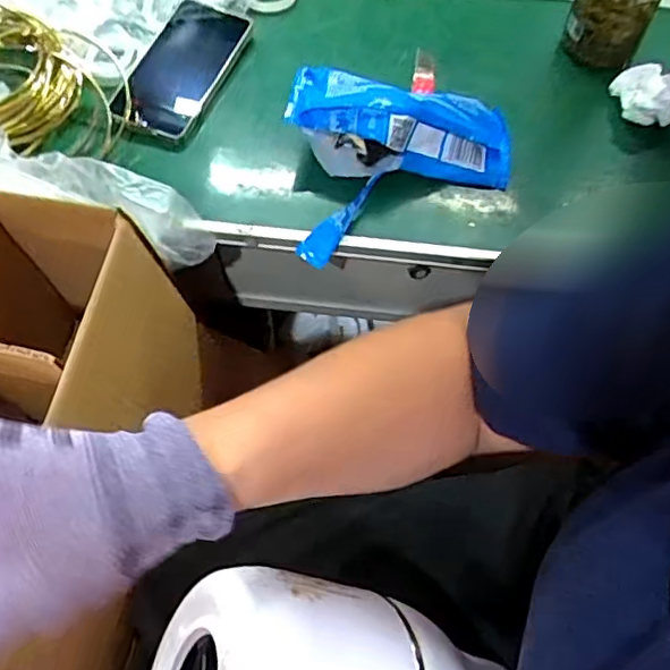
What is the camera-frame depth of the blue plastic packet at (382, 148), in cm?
52.6
